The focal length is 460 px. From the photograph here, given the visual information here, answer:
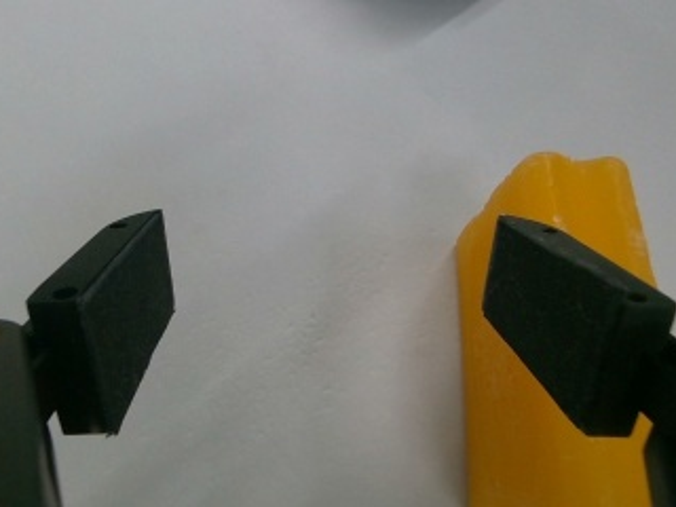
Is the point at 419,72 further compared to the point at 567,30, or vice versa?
the point at 567,30

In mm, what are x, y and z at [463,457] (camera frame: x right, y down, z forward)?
(44, 72, 166)

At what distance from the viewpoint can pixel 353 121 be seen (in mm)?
218

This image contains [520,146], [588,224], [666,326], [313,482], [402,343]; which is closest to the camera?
[666,326]

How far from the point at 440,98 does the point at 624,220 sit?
0.122m

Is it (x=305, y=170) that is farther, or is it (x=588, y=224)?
(x=305, y=170)

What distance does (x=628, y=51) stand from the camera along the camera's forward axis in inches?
10.09

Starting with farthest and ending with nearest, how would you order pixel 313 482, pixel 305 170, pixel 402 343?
pixel 305 170 → pixel 402 343 → pixel 313 482

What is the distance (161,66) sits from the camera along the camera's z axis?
0.707 feet

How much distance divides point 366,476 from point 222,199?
0.120 metres

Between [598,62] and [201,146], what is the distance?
21.0 cm

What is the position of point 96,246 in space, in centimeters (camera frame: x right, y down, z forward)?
(-4.6, -0.1, 8.3)

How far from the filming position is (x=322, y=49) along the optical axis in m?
0.233

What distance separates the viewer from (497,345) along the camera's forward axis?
0.152 metres

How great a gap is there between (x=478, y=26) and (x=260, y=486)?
245 mm

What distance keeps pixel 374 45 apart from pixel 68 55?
0.153m

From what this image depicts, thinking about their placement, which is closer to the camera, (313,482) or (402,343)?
(313,482)

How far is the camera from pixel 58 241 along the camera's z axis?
174 mm

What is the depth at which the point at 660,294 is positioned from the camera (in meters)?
0.076

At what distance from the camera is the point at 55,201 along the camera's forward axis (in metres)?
0.180

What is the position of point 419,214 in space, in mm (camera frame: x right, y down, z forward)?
(35, -17, 203)

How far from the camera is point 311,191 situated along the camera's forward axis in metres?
0.200

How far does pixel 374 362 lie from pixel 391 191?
2.99 inches
